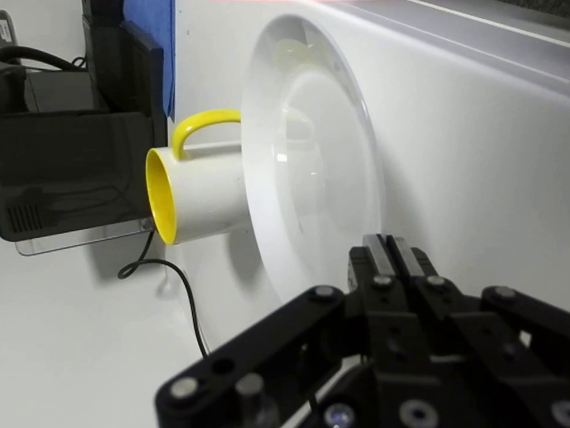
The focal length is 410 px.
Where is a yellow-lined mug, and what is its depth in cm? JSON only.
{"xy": [196, 183], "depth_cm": 31.2}
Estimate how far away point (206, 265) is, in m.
0.589
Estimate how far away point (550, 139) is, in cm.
16.8
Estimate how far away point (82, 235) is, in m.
0.662
